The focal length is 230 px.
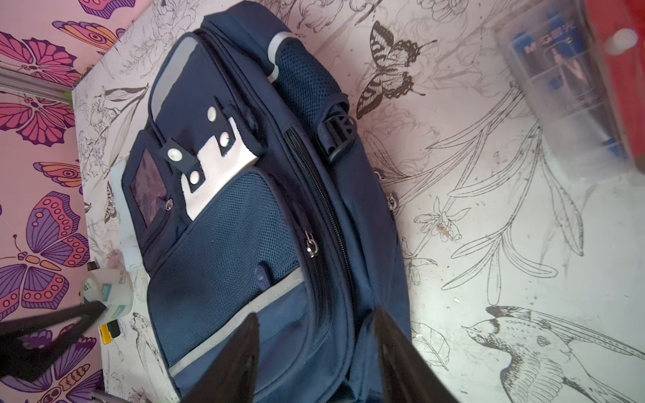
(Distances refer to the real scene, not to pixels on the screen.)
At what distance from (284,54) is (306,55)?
2.1cm

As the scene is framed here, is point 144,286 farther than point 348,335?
Yes

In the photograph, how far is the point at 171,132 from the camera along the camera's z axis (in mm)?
280

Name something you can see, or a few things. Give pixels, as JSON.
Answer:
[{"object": "clear box", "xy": [565, 69]}]

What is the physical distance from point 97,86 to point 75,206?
306mm

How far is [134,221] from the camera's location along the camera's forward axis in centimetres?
34.7

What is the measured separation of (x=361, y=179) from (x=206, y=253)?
16.7 cm

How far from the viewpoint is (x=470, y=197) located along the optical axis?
0.199 meters

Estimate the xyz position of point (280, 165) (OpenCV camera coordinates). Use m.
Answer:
(-0.031, -0.026, 0.200)

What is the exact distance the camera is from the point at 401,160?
0.224 meters

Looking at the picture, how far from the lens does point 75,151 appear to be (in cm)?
62.4

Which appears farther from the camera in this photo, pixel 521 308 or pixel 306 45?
pixel 306 45

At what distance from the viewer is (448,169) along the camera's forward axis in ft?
0.677

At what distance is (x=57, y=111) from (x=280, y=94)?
773mm

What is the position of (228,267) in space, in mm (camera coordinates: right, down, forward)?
(-82, 62, 212)

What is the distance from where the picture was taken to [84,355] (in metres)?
0.561

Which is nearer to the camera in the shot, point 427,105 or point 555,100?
point 555,100

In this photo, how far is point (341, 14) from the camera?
250 mm
